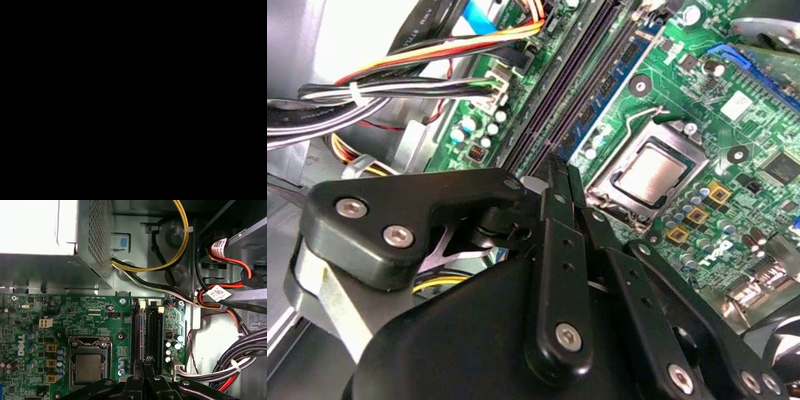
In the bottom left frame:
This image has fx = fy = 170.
spatial distance the processor socket at (x=89, y=367) to the black memory slot rails at (x=154, y=325): 0.093 m
the processor socket at (x=89, y=367) distance to camera: 0.197 m
camera depth of the black memory slot rails at (x=154, y=325): 0.194 m
closest to lens, the spot at pixel (x=182, y=208) or the spot at pixel (x=34, y=292): The spot at pixel (x=182, y=208)
the spot at pixel (x=72, y=388) depth value: 0.197 m
depth at the spot at pixel (x=150, y=233): 0.218 m
viewer distance to the spot at pixel (x=138, y=243): 0.218 m
estimated 3D distance, the spot at pixel (x=72, y=388) to the spot at pixel (x=138, y=243): 0.200 m
